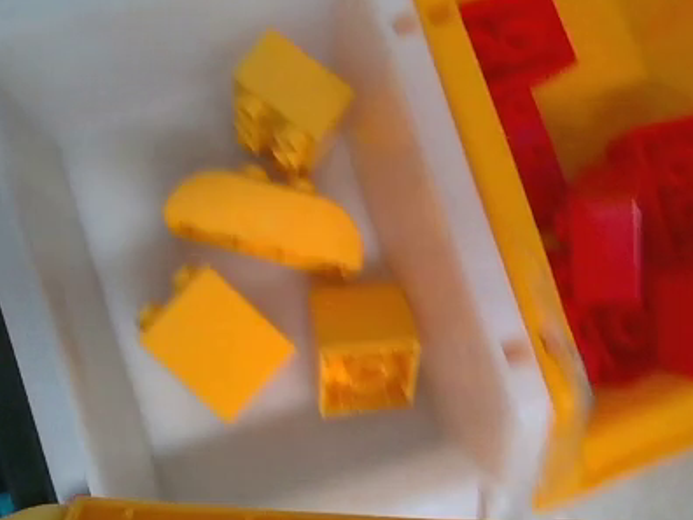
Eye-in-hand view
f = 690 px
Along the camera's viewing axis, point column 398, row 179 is 20.5 centimeters out.
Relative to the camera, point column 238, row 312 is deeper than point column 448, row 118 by 3.0 centimeters.
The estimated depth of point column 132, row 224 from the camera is 23.9 centimeters.
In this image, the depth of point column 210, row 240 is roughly 22.6 centimeters.
